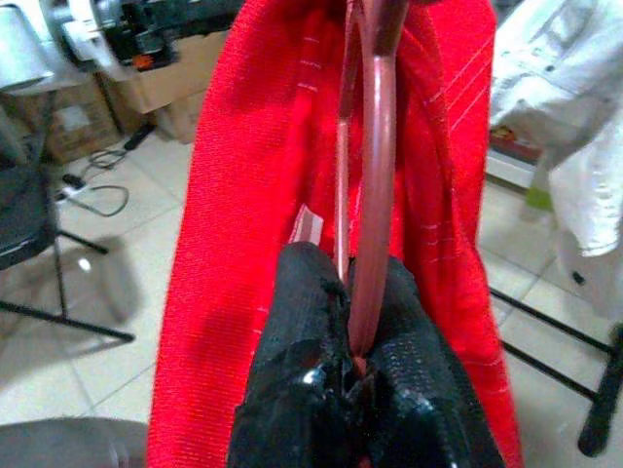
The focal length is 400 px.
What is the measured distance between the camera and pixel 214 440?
0.103m

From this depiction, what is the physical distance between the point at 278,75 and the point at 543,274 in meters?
1.217

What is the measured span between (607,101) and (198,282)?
621mm

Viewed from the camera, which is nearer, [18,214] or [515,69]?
[515,69]

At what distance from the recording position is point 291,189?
0.127 m

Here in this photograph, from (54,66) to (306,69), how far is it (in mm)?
209

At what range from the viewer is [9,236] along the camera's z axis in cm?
82.6

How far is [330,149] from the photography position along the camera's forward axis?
0.436ft

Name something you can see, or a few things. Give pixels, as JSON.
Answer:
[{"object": "hanger", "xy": [375, 175]}]

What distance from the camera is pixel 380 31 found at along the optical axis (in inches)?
2.18

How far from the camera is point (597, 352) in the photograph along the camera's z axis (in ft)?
3.037

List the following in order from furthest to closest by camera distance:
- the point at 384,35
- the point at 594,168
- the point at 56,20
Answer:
the point at 594,168, the point at 56,20, the point at 384,35

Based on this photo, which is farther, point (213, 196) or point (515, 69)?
point (515, 69)

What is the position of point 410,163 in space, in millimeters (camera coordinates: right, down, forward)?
(33, -22, 130)

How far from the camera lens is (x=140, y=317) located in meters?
1.097

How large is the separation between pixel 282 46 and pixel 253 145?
33 millimetres

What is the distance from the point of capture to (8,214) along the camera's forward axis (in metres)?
0.875

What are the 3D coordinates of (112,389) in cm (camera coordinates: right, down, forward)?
(-48.1, 38.9, 95.0)
